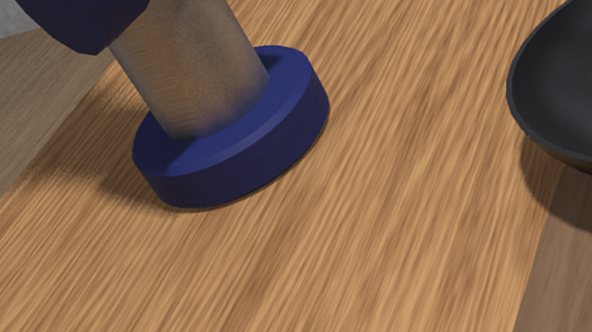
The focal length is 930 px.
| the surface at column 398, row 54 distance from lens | 61.3 centimetres |
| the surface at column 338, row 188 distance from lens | 52.7 centimetres |
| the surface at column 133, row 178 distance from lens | 64.7 centimetres |
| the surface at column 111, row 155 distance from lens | 69.0 centimetres |
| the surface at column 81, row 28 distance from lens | 51.4 centimetres |
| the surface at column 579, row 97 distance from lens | 46.8 centimetres |
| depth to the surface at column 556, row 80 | 47.1 centimetres |
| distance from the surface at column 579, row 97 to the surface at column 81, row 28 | 26.9 centimetres |
